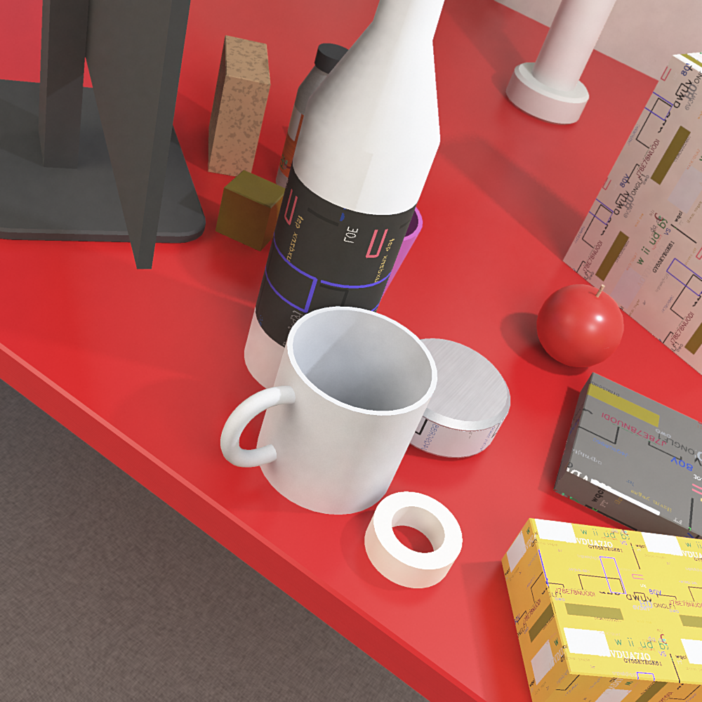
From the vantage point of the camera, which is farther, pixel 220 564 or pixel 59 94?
pixel 220 564

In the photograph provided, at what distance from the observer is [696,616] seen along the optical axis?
459mm

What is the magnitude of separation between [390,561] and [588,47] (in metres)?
0.73

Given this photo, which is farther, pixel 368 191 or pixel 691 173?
pixel 691 173

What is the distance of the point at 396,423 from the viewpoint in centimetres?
45.5

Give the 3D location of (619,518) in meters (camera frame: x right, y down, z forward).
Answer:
(0.174, 0.109, 0.553)

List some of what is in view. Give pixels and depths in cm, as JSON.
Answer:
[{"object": "can", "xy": [461, 402], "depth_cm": 54.8}, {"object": "block", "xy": [250, 210], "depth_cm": 65.0}]

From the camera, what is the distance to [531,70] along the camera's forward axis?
3.376 feet

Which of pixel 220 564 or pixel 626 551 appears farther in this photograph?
pixel 220 564

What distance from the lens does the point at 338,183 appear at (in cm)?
45.5

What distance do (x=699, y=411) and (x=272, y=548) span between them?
0.38 m

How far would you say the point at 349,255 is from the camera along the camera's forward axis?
483 millimetres

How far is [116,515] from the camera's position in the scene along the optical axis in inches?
54.67

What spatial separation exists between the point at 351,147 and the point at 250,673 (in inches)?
39.70

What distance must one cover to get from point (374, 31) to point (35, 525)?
1.13m

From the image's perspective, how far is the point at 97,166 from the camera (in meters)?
0.68

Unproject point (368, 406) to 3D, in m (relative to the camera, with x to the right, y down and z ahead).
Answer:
(0.011, 0.035, 0.547)

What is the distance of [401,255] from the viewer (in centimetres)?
59.0
